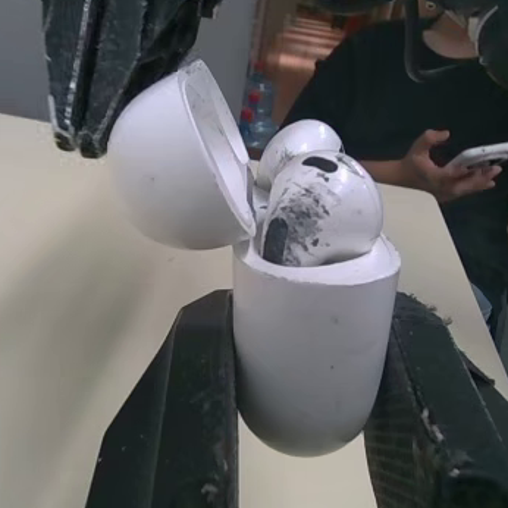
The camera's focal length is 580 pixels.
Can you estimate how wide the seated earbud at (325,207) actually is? About 1.4 cm
